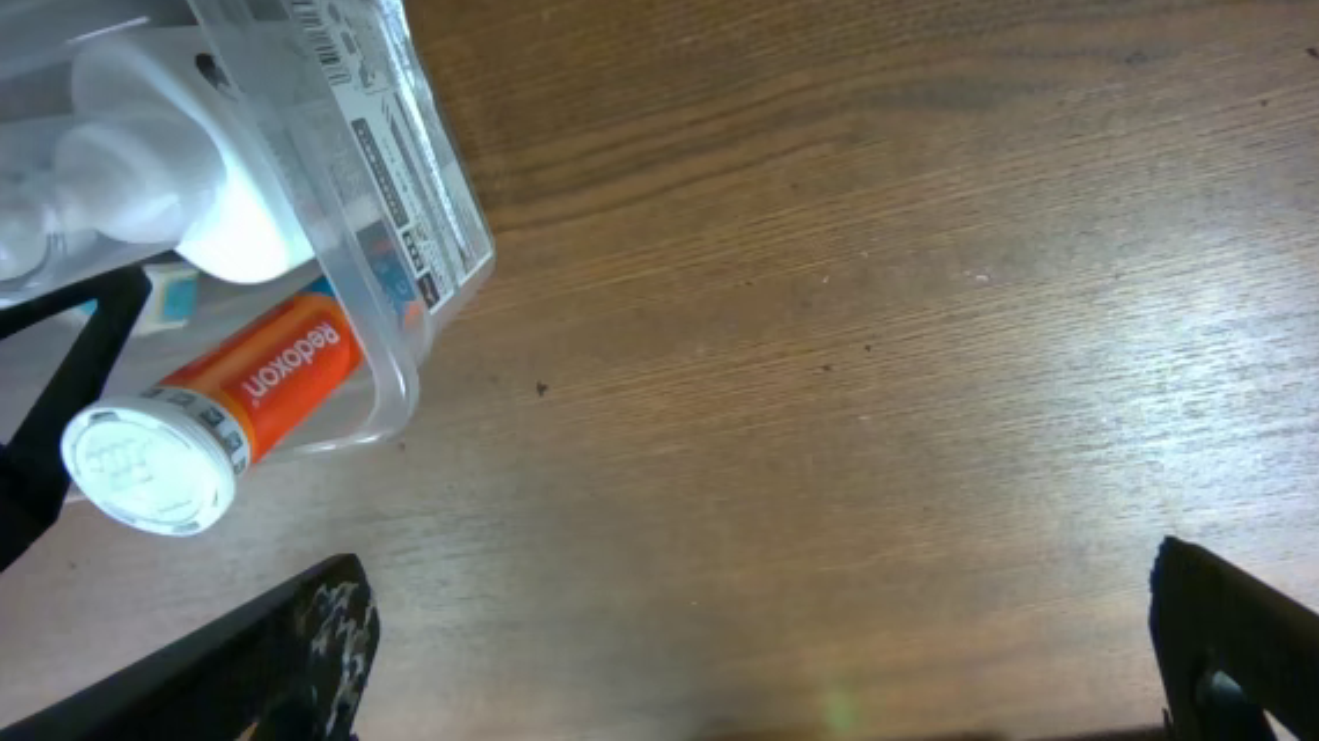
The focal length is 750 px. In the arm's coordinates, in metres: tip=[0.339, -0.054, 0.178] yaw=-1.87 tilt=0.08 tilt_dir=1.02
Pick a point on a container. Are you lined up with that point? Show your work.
Container: pixel (153, 21)
Spot straight below the gripper: (776, 210)
Offset right in the image ≈ -0.153 m
Offset up in the image ≈ 0.064 m
Image right, in the arm's axes = (cos(yaw), sin(yaw)) = (cos(-1.87), sin(-1.87)) = (-0.295, -0.956)
Image up, in the arm's axes = (-sin(yaw), cos(yaw)) = (0.956, -0.295)
Move = offset right · image right + offset up · image up = -0.153 · (-0.295, -0.956) + 0.064 · (0.956, -0.295) = (0.106, 0.127) m
New position = tip + move = (0.339, -0.054) + (0.106, 0.127) = (0.445, 0.073) m
Length of the move = √(0.106² + 0.127²) = 0.165 m
Lined up (within 0.02 m)? 0.165 ≥ 0.02, so no
